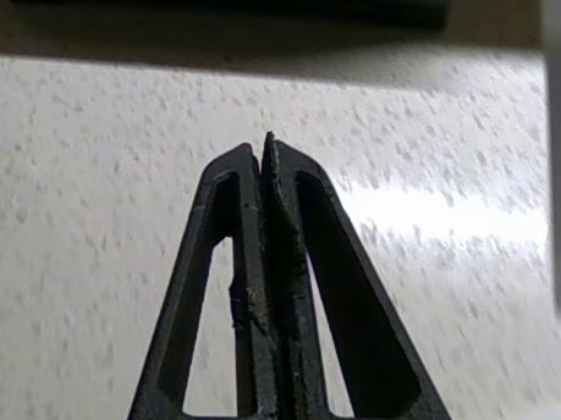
[request] Is the camera more than 6 centimetres away from the spot at [386, 391]? Reply YES or NO.
[reply] YES
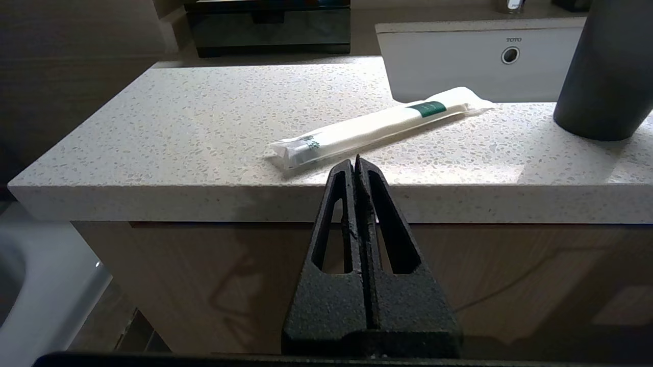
[request] Is the camera more than 92 centimetres away from the spot at [167, 329]? Reply YES or NO.
[reply] NO
